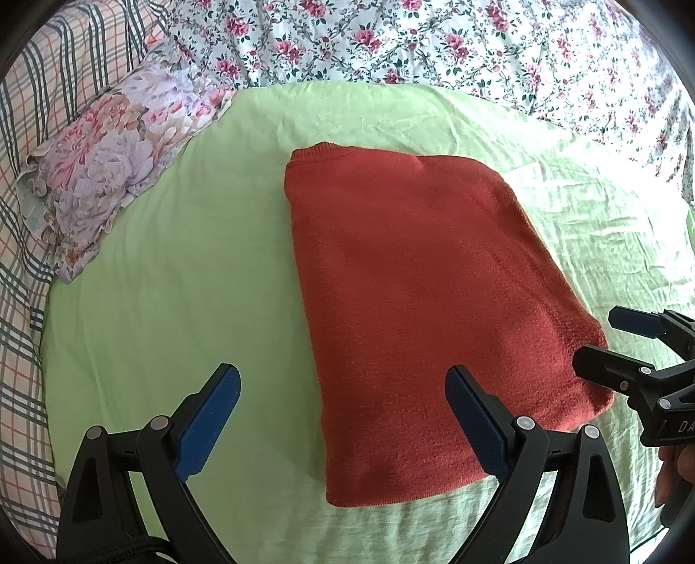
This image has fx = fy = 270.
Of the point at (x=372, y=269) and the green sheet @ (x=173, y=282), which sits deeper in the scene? green sheet @ (x=173, y=282)
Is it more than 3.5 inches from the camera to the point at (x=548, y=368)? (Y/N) Y
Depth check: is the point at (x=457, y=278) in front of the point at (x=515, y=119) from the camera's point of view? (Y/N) Y
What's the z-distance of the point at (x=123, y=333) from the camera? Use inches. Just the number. 8.5
